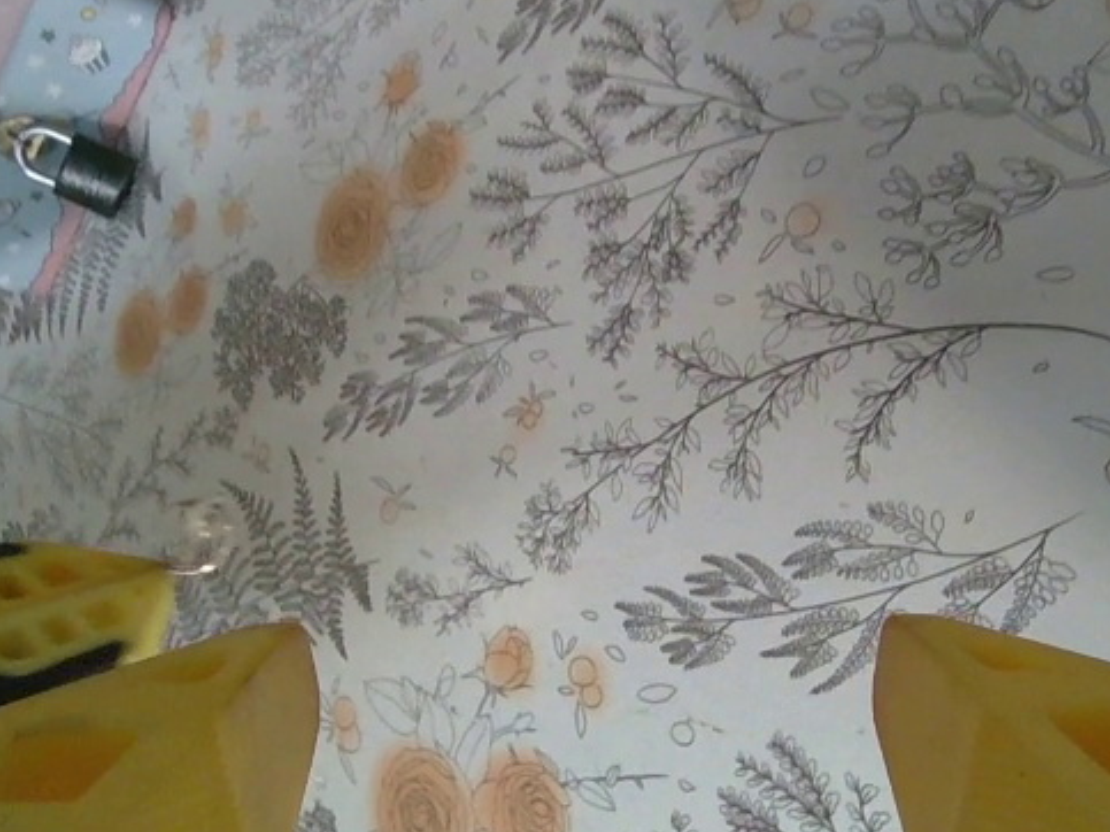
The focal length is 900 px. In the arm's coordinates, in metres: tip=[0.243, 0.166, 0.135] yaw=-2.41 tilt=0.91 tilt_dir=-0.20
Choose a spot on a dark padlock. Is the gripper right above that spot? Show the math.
Dark padlock: pixel (90, 178)
Spot straight below the gripper: (951, 600)
Gap right in the image ≈ -0.358 m
Gap up in the image ≈ 0.184 m
Image right, in the arm's axes = (cos(yaw), sin(yaw)) = (cos(-2.41), sin(-2.41)) = (-0.744, -0.668)
Image up, in the arm's axes = (-sin(yaw), cos(yaw)) = (0.668, -0.744)
Move = gap right × image right + gap up × image up = -0.358 × (-0.744, -0.668) + 0.184 × (0.668, -0.744) = (0.389, 0.102) m
New position = tip + move = (0.243, 0.166) + (0.389, 0.102) = (0.632, 0.268) m
Distance to move = √(0.389² + 0.102²) = 0.402 m
Lined up (within 0.02 m)? 0.402 ≥ 0.02, so no
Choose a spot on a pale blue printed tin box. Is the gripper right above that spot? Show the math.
Pale blue printed tin box: pixel (14, 17)
Spot straight below the gripper: (951, 600)
Gap right in the image ≈ -0.343 m
Gap up in the image ≈ 0.241 m
Image right, in the arm's axes = (cos(yaw), sin(yaw)) = (cos(-2.41), sin(-2.41)) = (-0.744, -0.668)
Image up, in the arm's axes = (-sin(yaw), cos(yaw)) = (0.668, -0.744)
Move = gap right × image right + gap up × image up = -0.343 × (-0.744, -0.668) + 0.241 × (0.668, -0.744) = (0.416, 0.050) m
New position = tip + move = (0.243, 0.166) + (0.416, 0.050) = (0.659, 0.216) m
Distance to move = √(0.416² + 0.050²) = 0.419 m
Lined up (within 0.02 m)? 0.419 ≥ 0.02, so no
